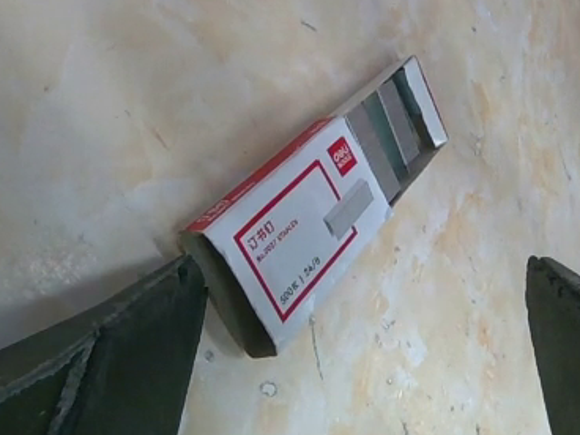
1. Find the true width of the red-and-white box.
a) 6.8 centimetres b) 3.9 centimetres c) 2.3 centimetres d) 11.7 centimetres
b
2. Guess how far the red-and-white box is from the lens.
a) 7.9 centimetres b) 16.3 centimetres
b
